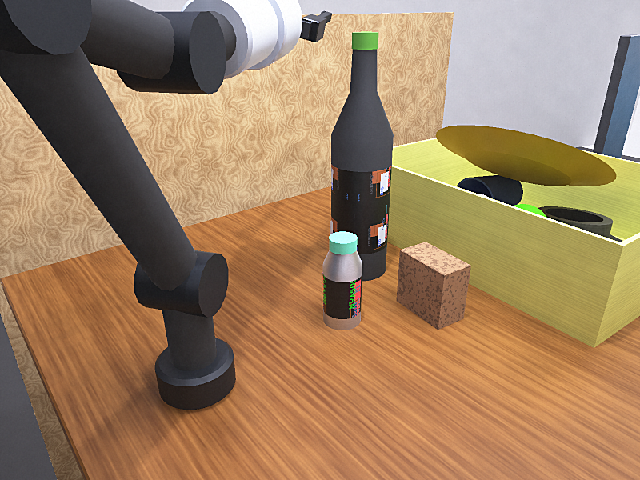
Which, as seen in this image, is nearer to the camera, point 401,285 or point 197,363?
point 197,363

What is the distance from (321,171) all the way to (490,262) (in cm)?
56.8

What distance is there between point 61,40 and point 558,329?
536mm

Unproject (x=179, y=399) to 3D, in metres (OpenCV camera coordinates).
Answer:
(-0.124, 0.141, 0.431)

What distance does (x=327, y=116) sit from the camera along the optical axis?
3.466 ft

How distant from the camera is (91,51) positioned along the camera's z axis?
0.878 ft

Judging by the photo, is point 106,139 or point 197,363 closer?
point 106,139

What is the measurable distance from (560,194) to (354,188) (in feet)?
1.392

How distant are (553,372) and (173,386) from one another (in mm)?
362

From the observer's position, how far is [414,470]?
382 mm

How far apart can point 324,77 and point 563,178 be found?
21.15 inches

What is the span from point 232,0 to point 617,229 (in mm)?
664

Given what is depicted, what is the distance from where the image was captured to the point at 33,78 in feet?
0.788

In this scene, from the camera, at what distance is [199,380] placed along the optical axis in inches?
16.81

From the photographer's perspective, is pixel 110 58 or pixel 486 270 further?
pixel 486 270

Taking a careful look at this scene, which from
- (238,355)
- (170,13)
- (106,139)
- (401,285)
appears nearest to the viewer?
(106,139)

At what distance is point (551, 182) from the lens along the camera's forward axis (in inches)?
28.06

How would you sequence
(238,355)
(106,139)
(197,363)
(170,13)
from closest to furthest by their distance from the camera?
(106,139), (170,13), (197,363), (238,355)

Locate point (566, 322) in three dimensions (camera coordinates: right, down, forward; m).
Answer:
(0.270, 0.091, 0.535)

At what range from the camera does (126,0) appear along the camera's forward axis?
0.933ft

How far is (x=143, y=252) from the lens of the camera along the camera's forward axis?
35.2 cm

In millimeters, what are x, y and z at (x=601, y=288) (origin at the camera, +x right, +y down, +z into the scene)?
(284, 49, 493)

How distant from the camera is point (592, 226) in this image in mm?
657
